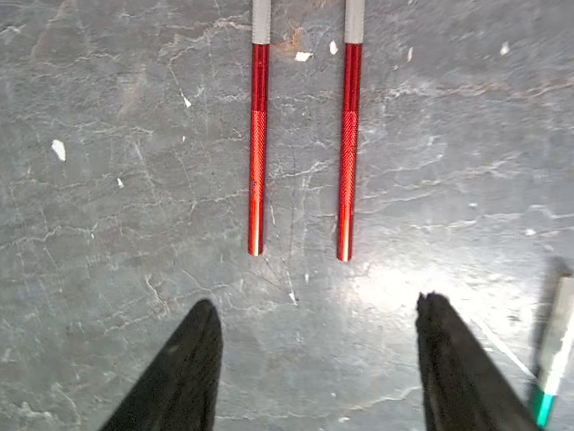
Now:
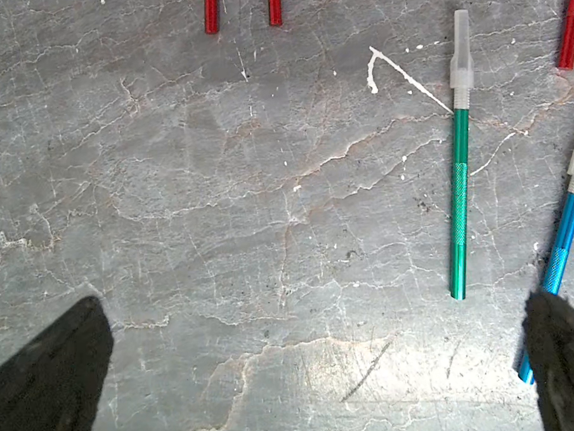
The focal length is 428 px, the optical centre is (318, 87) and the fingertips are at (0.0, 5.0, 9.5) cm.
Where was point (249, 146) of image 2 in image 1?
[293, 371]
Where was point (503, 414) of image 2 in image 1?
out of view
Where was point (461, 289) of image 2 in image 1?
out of view
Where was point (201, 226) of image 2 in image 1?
out of view
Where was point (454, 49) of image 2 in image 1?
[553, 314]
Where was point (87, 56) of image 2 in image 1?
[105, 244]
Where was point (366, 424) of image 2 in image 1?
out of view
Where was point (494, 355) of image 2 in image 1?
out of view
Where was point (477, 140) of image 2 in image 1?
[556, 410]
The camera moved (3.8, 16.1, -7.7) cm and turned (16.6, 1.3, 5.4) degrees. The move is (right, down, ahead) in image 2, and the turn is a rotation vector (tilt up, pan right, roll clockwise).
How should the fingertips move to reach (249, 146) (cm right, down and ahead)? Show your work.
Same point in image 1: (293, 371)
Lens distortion: small
With the camera's turn undone = (293, 371) rotated by (-16.6, -1.3, -5.4) degrees = (316, 603)
Shift in y = 603 - 146 = 457 px
Pixels from centre = 603 - 87 = 516 px
Depth = (focal length · move down - pixels from centre · move ahead) / shift = (428 · 16.1 - 516 · (-7.7)) / 457 = (6890.8 - (-3973.2)) / 457 = 10864 / 457 = 23.8 cm
Right of the camera ≈ -3.9 cm
Down from the camera ≈ 3.1 cm
Offset = (right, down, depth) - fingertips = (-3.9, 3.1, 23.8) - (0.0, 5.0, 9.5) = (-3.9, -1.9, 14.3) cm
Between the fingers? no
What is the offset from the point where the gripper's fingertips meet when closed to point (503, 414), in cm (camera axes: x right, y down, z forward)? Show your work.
Same point in image 1: out of view, so can't triangulate
Estimated depth ≈ 22.3 cm
Right of the camera ≈ 9.6 cm
Down from the camera ≈ 16.0 cm
Offset = (right, down, depth) - fingertips = (9.6, 16.0, 22.3) - (0.0, 5.0, 9.5) = (9.6, 11.0, 12.8) cm
Between the fingers? no
